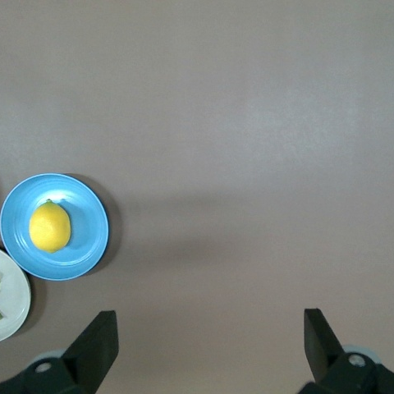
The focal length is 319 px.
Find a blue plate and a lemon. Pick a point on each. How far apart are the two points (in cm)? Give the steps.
Blue plate: at (93, 238), depth: about 58.8 cm
Lemon: at (49, 227), depth: about 53.5 cm
Difference across the image: about 5.7 cm
Depth difference = 58.8 - 53.5 = 5.3 cm
Distance = sqrt(difference across the image^2 + depth difference^2) = sqrt(5.7^2 + 5.3^2) = 7.8 cm
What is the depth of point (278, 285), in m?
0.607
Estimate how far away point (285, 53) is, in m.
0.563
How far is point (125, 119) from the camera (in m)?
0.579
